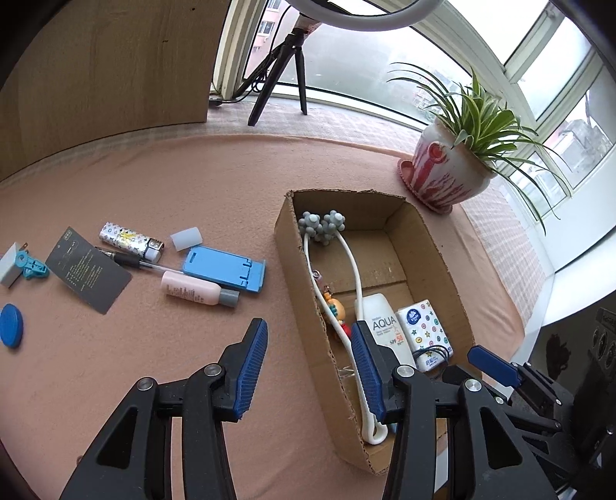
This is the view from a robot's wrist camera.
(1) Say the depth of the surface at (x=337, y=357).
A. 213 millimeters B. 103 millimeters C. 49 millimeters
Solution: A
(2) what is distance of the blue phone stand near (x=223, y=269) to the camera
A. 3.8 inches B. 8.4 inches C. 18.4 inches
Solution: B
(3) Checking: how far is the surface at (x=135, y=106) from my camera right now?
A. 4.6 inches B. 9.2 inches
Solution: B
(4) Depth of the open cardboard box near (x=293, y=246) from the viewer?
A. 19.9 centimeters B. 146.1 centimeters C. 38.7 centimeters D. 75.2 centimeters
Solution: A
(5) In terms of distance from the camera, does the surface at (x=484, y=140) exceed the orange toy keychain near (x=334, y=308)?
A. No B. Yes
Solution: B
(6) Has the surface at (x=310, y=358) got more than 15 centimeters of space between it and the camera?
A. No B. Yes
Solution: B
